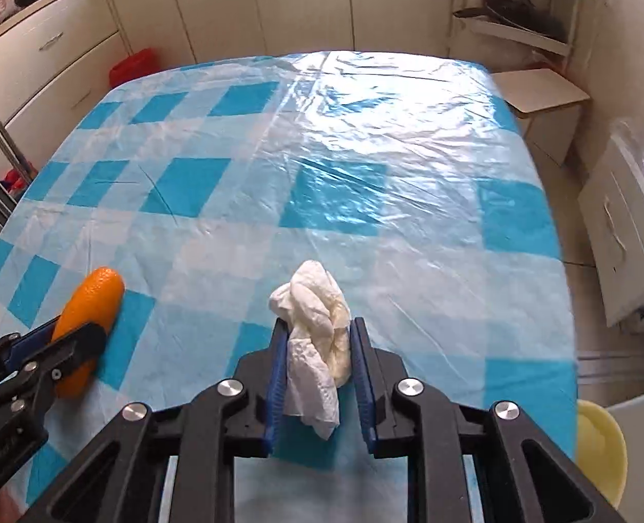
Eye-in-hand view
Q1. How far is pixel (282, 453) from where the picture was taken?
A1. 109 mm.

Q2. How far is pixel (325, 114) from where the picture was taken?
A2. 225 mm.

Q3. How far is pixel (401, 333) from where the picture was taken?
A3. 132 mm.

Q4. How far is pixel (194, 226) from where the picture was taken?
A4. 180 mm.

Q5. How far is pixel (296, 212) from where the picture was taken?
A5. 176 mm.

Q6. How far is pixel (249, 429) from where the picture was taken?
A6. 66 mm.

Q7. Tell me the distance from the viewpoint to pixel (502, 278).
A7. 137 mm.

